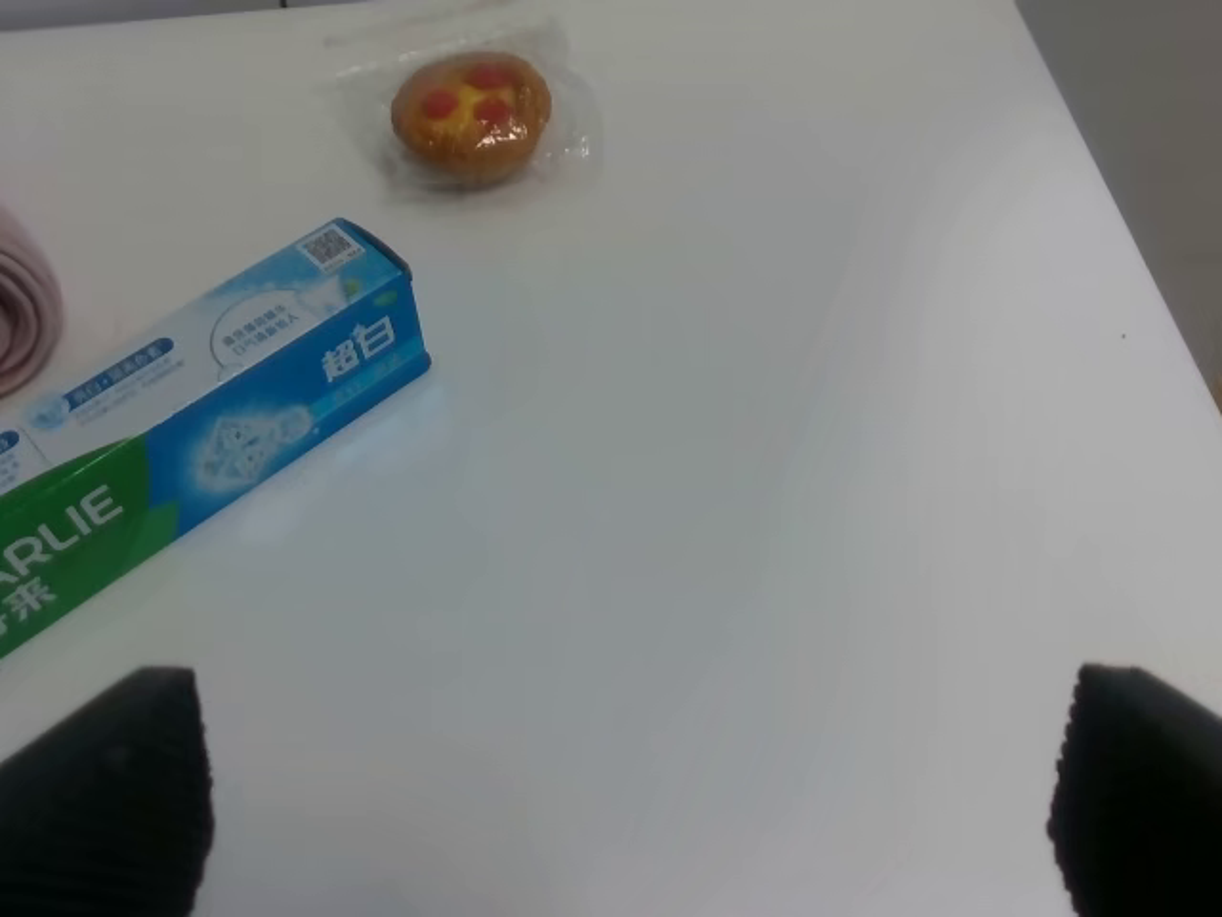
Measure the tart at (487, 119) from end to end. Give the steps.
Physical size ≈ 7.1 cm
Opposite edges: (392, 119), (548, 119)
Size in the image = 548 − 392 = 156 px
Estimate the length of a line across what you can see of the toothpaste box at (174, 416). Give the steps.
Physical size ≈ 6.7 cm
Opposite edges: (128, 348), (231, 501)
Size in the image = √((231 − 128)² + (501 − 348)²) = 184 px
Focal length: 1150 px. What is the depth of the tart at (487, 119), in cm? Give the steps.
Distance from the camera = focal length × physical size / size in the image = 1150 × 7.1 / 156 = 52.3 cm
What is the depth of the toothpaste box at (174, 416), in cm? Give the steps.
Distance from the camera = focal length × physical size / size in the image = 1150 × 6.7 / 184 = 41.9 cm
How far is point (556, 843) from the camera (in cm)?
36.1
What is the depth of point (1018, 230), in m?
0.518
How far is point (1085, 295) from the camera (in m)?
0.493
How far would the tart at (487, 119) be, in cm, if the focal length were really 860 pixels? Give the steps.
Distance from the camera = focal length × physical size / size in the image = 860 × 7.1 / 156 = 39.1 cm
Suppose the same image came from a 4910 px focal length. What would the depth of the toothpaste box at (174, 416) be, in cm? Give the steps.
Distance from the camera = focal length × physical size / size in the image = 4910 × 6.7 / 184 = 178.8 cm
